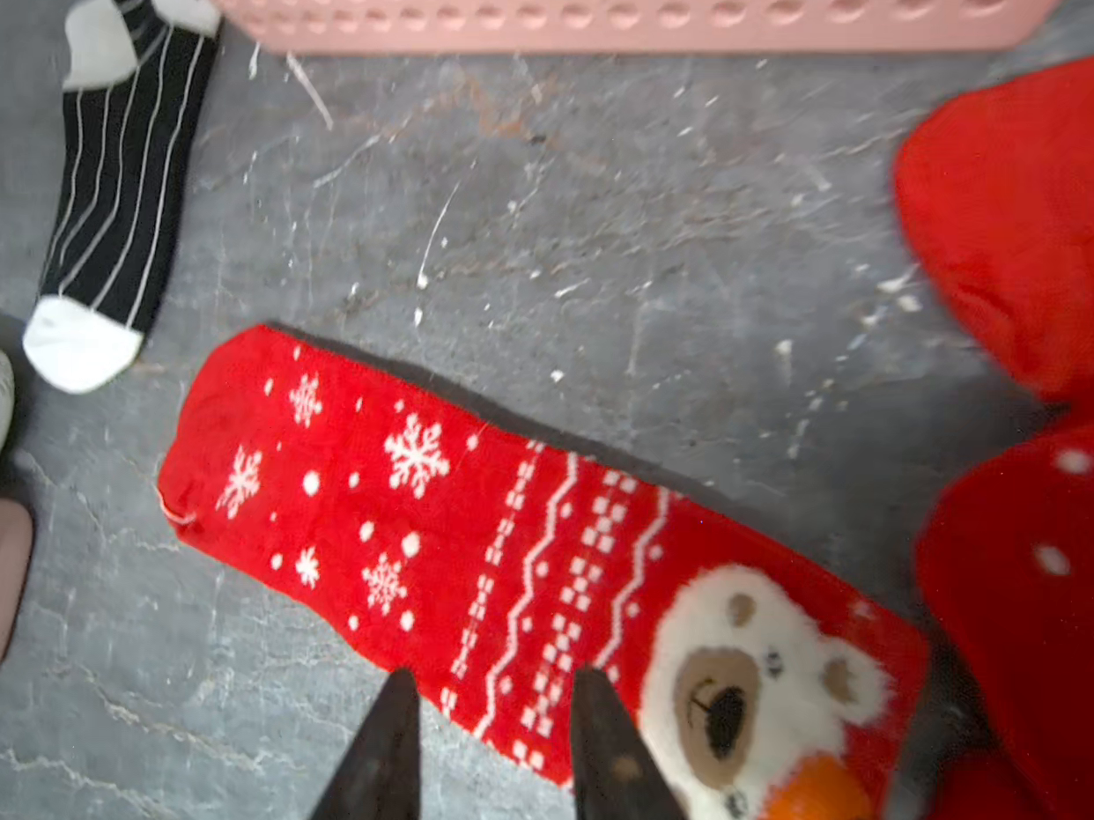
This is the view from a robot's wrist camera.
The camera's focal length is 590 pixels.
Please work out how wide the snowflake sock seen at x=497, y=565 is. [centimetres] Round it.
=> 8cm
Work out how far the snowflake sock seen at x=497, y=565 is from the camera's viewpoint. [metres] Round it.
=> 0.17m
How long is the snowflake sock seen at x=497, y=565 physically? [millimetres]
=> 234mm
